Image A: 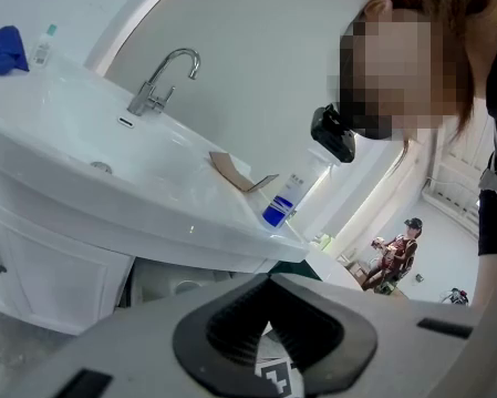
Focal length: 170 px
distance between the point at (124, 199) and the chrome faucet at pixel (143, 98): 449 mm
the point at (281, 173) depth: 1164 mm
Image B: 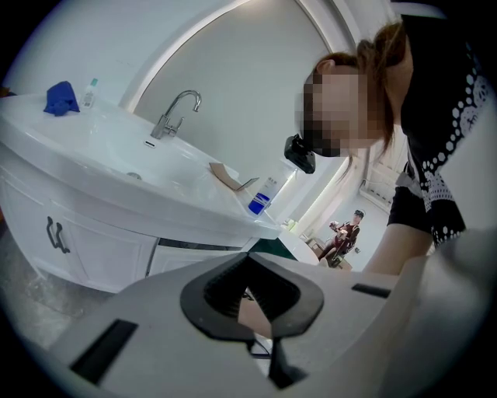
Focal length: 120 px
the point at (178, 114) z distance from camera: 570 mm
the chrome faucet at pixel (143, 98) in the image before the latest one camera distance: 439 mm
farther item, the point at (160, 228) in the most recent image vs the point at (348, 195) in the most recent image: The point at (348, 195) in the most recent image
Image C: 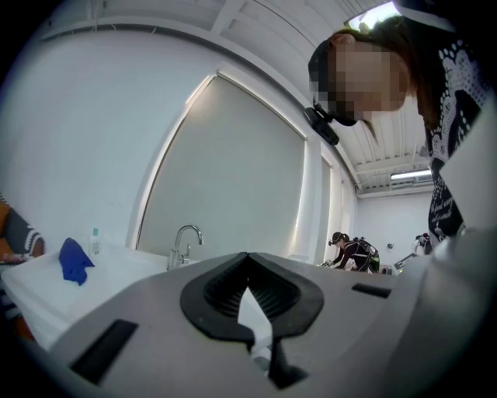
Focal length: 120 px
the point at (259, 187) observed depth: 1125 mm
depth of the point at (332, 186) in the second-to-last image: 2014 mm
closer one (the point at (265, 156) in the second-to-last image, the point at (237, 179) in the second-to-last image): The point at (237, 179) in the second-to-last image
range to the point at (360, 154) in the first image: 1221 mm
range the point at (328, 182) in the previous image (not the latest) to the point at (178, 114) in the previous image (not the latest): 2447 mm
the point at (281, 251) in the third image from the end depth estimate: 352 mm
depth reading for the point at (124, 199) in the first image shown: 173 mm
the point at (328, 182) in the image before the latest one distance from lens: 1988 mm
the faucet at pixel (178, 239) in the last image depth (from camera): 503 mm
